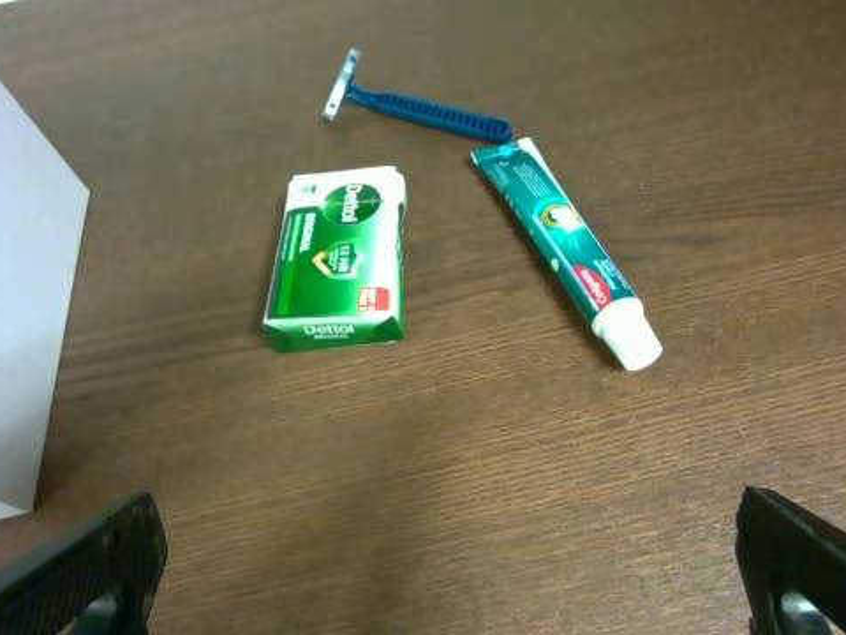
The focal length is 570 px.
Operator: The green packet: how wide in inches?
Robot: Roughly 2.2 in.
